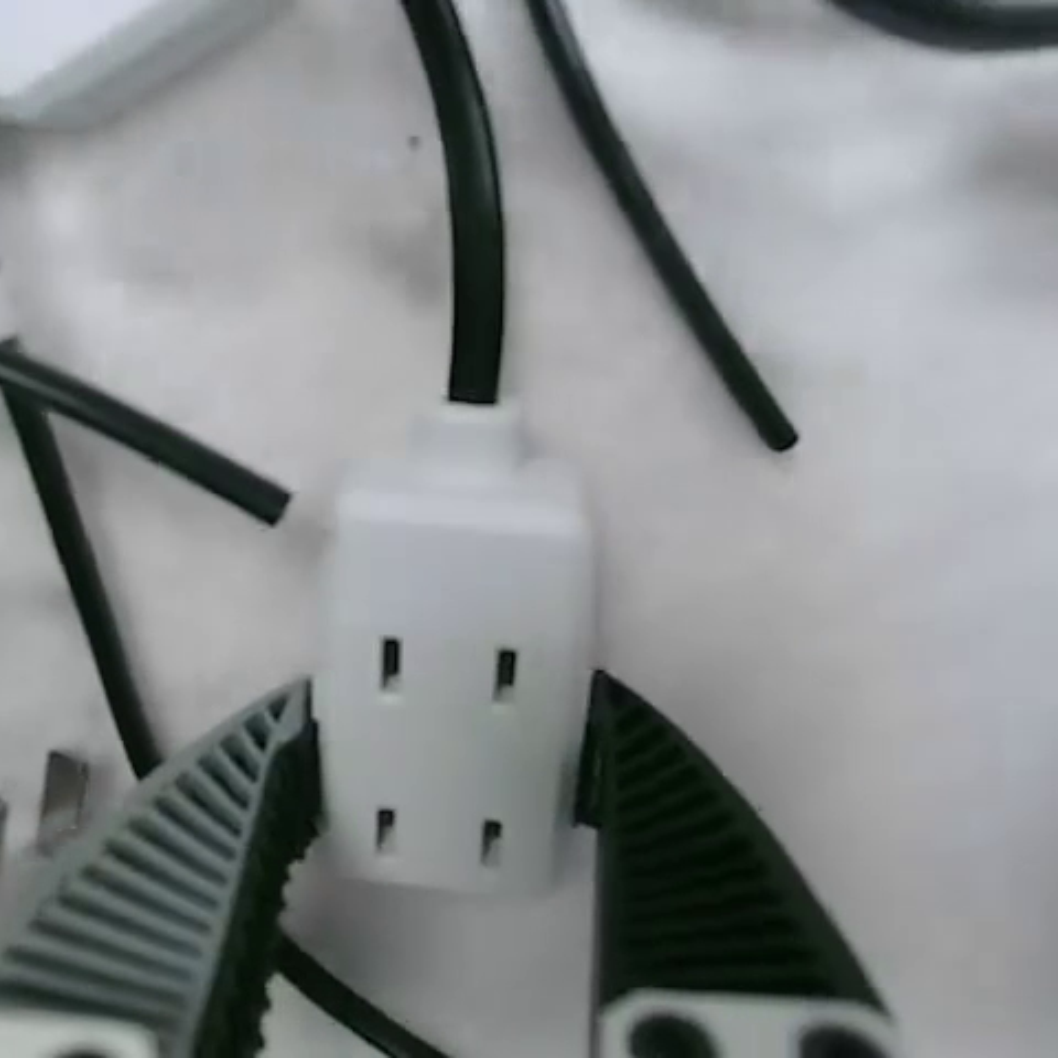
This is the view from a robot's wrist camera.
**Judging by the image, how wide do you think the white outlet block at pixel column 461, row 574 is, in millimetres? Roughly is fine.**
28

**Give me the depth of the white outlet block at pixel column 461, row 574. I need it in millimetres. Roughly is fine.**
102

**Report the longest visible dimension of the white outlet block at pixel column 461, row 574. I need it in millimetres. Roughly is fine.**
55

